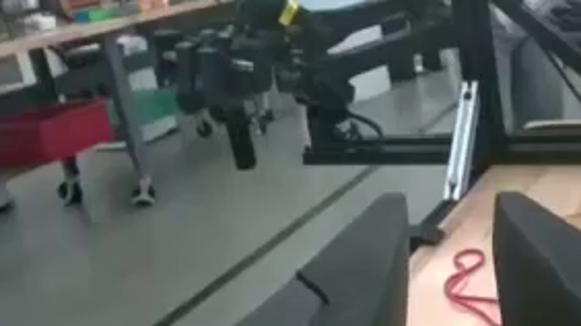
nearest pick (the spot at pixel column 91, row 223, the spot at pixel column 547, row 312): The spot at pixel column 547, row 312
the spot at pixel column 456, row 291 to the spot at pixel column 392, row 50 dist: 50.9cm
the spot at pixel column 456, row 291 z distance from camera: 55.1cm
nearest to cam (the spot at pixel column 310, row 102|the spot at pixel column 347, row 298): The spot at pixel column 347, row 298
viewer distance to the spot at pixel column 13, row 320: 280.2cm
camera range to the spot at pixel column 392, row 50: 97.9cm
